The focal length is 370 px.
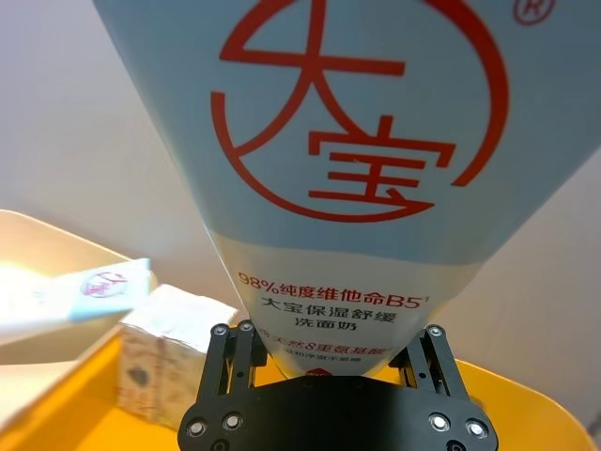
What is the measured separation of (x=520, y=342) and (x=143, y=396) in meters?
0.322

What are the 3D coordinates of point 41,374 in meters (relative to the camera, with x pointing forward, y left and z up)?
(0.332, 0.237, -0.136)

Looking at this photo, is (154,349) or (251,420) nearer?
(251,420)

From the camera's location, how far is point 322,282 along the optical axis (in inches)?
3.21

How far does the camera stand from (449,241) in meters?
0.069

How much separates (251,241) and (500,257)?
0.275 meters

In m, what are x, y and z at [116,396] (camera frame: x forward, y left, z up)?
(0.316, 0.160, -0.148)

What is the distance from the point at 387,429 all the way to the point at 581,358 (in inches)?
11.33

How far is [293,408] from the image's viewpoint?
112 mm

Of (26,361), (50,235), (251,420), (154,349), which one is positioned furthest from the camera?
(50,235)

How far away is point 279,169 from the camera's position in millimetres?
60

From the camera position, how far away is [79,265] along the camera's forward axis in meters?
0.416

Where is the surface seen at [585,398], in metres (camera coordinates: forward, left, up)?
(0.311, -0.241, -0.148)

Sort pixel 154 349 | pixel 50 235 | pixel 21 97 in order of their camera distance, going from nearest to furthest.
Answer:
1. pixel 154 349
2. pixel 21 97
3. pixel 50 235

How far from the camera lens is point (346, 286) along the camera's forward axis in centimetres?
8.2

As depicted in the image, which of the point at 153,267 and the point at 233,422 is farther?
the point at 153,267

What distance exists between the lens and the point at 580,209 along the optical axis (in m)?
0.262

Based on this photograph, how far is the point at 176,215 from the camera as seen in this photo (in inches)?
14.50

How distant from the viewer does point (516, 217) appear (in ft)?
0.212

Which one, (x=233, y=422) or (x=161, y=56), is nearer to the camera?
(x=161, y=56)

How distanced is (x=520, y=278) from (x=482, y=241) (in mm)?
267

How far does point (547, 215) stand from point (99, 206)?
16.46 inches

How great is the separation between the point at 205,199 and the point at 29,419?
0.256 metres
